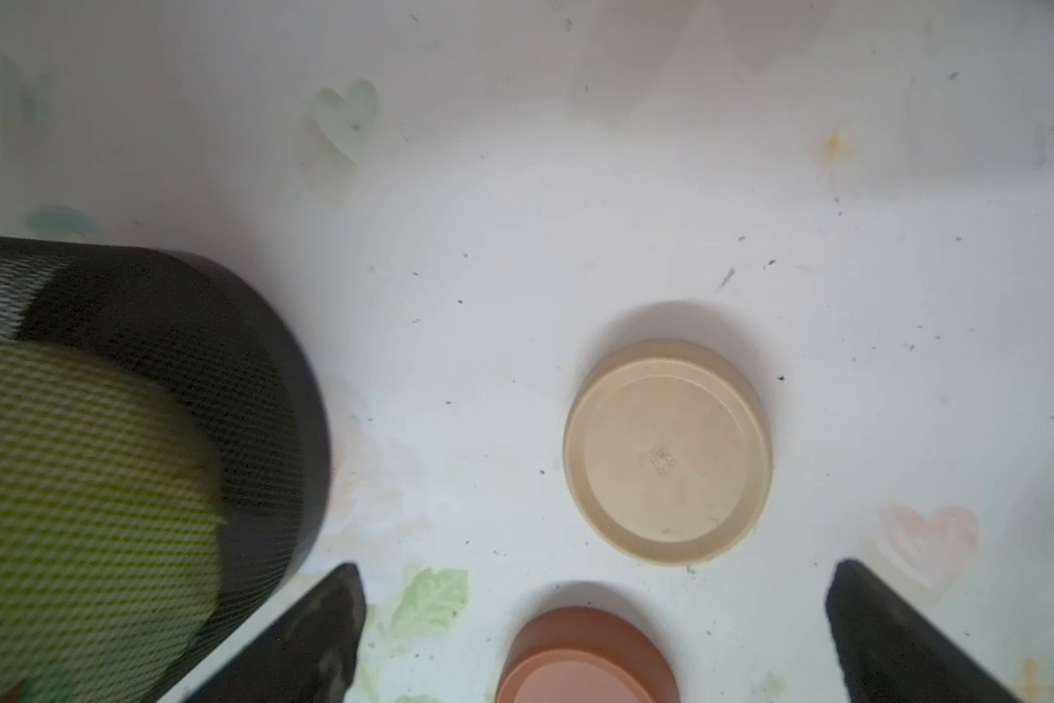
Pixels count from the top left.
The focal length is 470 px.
the round beige lid at (666, 453) - width (meters) ... 0.081
